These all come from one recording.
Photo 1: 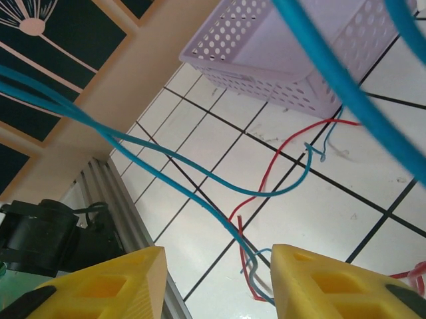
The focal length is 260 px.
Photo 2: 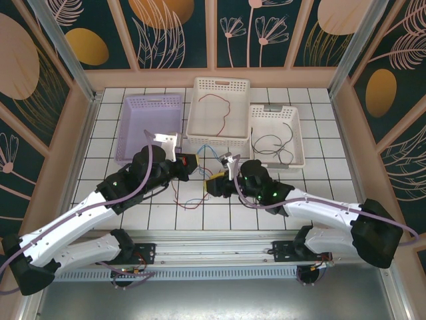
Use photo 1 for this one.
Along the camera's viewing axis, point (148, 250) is 0.084 meters out.
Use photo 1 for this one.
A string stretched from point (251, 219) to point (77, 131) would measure 0.499 meters.
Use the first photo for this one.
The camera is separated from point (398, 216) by 0.205 meters.
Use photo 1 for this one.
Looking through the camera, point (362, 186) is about 0.233 meters away.
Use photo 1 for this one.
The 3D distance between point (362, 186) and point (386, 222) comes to 0.036 meters.
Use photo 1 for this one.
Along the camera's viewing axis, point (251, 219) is 0.288 meters out.
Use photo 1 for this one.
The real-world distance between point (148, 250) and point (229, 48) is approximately 0.429 meters.
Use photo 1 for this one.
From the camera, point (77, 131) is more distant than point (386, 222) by 0.401 meters.
